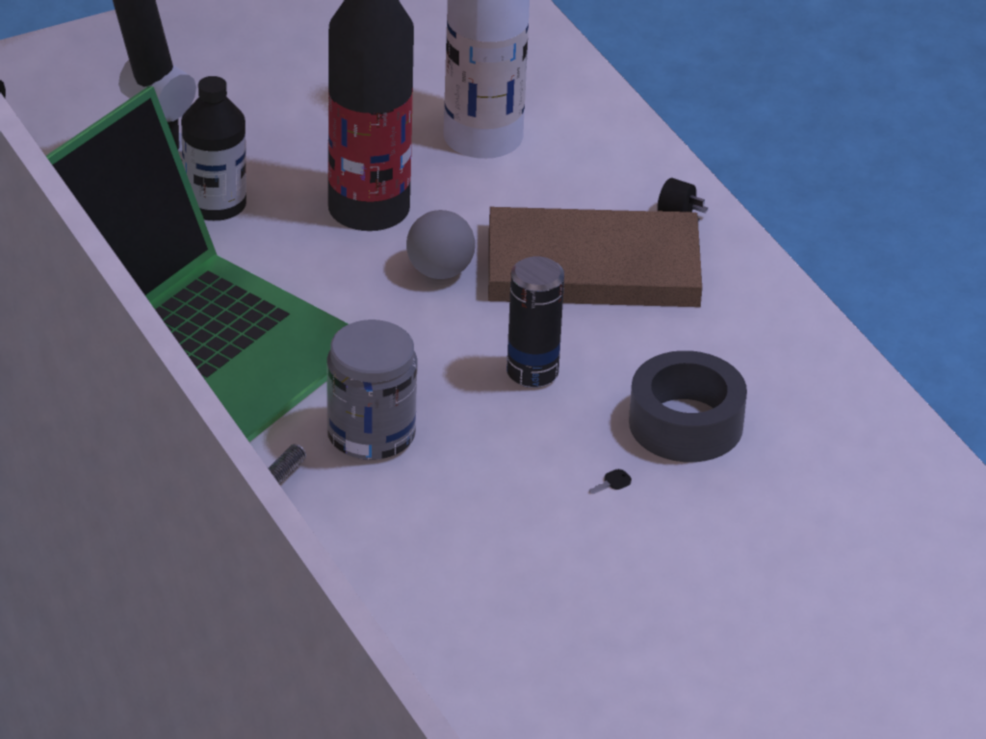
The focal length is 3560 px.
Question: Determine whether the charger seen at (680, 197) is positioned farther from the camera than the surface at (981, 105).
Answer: No.

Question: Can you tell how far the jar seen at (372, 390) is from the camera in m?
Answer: Around 3.44 m.

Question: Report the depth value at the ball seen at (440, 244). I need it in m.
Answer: Around 3.67 m.

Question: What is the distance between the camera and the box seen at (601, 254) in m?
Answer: Around 3.72 m.

